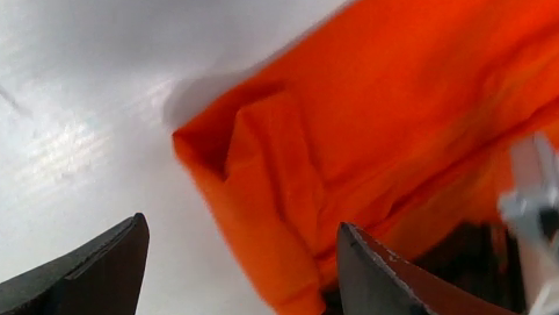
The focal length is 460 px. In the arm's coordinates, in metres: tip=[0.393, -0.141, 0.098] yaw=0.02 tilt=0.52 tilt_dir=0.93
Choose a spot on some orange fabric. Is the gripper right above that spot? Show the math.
Orange fabric: pixel (380, 127)
Where the gripper would land: (192, 137)
Gap right in the image ≈ 0.106 m
Gap up in the image ≈ -0.007 m, ignoring height (the point only appears above the landing spot because of the viewpoint)
Image right, in the arm's axes = (cos(yaw), sin(yaw)) = (cos(0.02), sin(0.02)) = (1.000, 0.020)
Image up, in the arm's axes = (-sin(yaw), cos(yaw)) = (-0.020, 1.000)
Move = gap right · image right + gap up · image up = 0.106 · (1.000, 0.020) + (-0.007) · (-0.020, 1.000) = (0.106, -0.005) m
Goal = tip + move = (0.393, -0.141) + (0.106, -0.005) = (0.499, -0.146) m
Length of the move = √(0.106² + (-0.005)²) = 0.106 m
Lined up (within 0.02 m)? 0.106 ≥ 0.02, so no
